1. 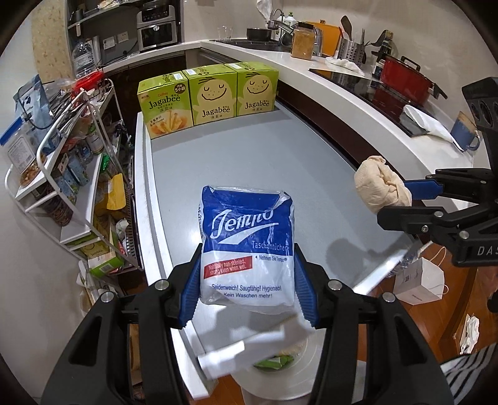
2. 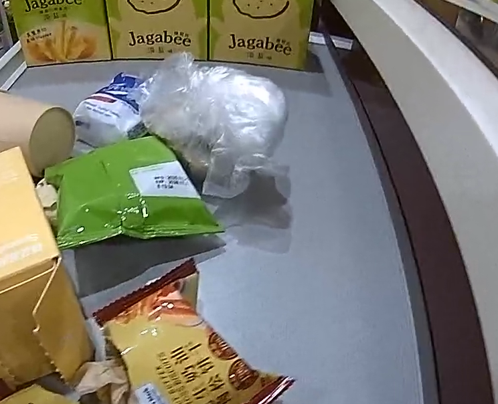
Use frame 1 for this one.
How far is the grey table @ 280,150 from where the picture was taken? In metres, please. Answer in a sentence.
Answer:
It's 0.348 metres away.
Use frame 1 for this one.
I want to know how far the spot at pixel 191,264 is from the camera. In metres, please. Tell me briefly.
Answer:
0.091 metres, roughly.
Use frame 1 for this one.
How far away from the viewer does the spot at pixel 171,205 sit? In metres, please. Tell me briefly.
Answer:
Somewhere near 0.265 metres.
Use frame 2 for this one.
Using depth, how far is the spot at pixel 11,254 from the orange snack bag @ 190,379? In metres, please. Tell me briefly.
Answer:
Roughly 0.083 metres.
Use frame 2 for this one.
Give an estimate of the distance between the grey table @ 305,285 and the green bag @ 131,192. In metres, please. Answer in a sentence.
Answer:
It's about 0.108 metres.
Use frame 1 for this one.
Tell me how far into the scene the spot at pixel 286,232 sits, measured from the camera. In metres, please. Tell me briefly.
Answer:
Approximately 0.105 metres.
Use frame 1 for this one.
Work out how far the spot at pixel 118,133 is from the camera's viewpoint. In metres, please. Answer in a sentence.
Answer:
Its depth is about 0.912 metres.
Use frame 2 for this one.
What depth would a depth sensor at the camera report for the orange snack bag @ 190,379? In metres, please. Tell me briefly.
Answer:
0.144 metres.
